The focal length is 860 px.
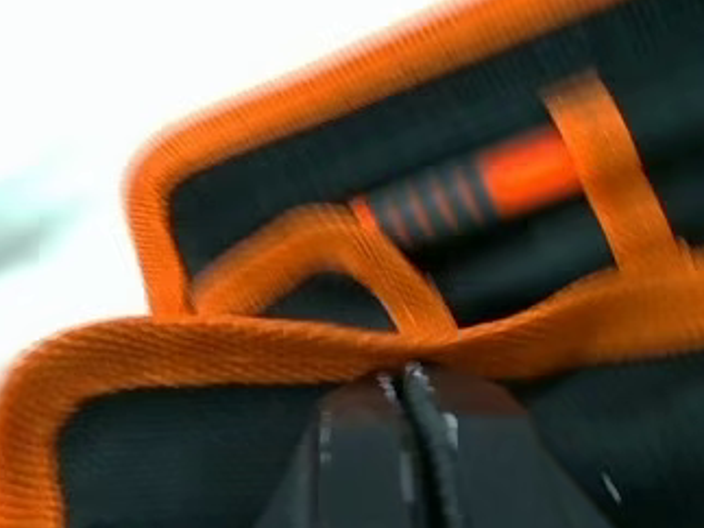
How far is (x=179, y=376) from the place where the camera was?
4.10 inches

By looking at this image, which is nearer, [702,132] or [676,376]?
[676,376]

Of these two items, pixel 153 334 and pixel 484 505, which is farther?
pixel 153 334

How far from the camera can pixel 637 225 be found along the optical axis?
0.13 meters

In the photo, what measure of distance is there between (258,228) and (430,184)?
0.03 meters

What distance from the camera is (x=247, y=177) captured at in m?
0.15

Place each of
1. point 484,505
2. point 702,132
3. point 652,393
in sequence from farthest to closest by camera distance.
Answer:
point 702,132 → point 652,393 → point 484,505

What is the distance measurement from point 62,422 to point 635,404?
0.07 meters

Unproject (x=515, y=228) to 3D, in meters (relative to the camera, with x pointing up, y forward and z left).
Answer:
(0.005, 0.136, -0.026)

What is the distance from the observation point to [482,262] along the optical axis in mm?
136

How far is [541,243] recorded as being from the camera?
0.13 m

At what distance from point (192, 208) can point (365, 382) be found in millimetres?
75

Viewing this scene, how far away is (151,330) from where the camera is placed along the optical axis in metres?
0.10

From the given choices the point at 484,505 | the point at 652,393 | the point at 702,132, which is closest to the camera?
the point at 484,505

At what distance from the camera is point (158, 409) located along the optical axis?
10.5 cm

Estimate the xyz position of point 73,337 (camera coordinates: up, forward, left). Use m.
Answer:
(-0.009, 0.099, 0.033)

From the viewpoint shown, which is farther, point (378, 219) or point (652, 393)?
point (378, 219)

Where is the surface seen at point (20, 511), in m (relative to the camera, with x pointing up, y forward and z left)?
(-0.030, 0.098, 0.040)

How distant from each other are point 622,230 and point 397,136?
1.55 inches

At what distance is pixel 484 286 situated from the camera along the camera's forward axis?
0.13 metres

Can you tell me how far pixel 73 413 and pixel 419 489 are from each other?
2.07 inches

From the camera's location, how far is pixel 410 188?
0.458ft

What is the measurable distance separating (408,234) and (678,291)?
1.77 inches
